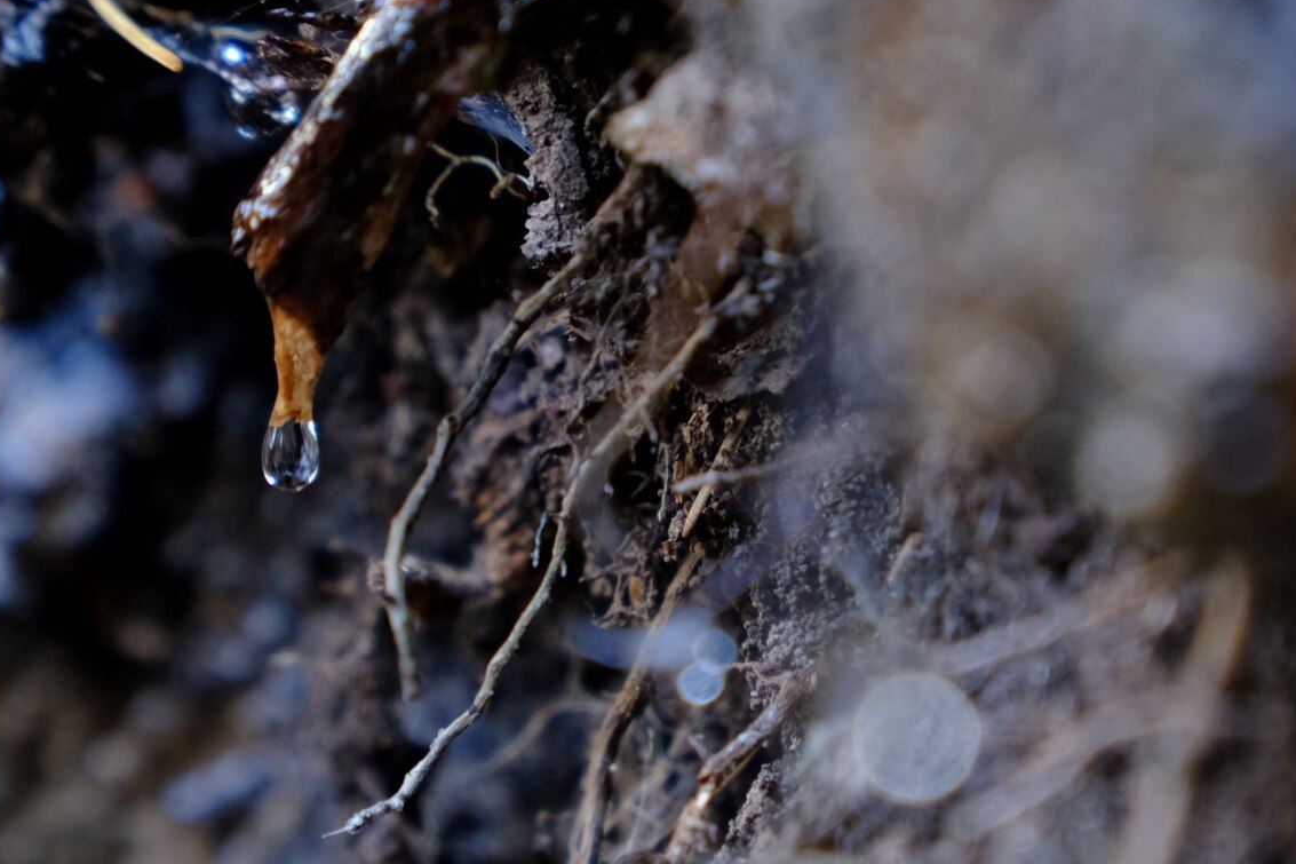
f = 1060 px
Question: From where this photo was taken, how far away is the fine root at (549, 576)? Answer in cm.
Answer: About 7.7 cm.

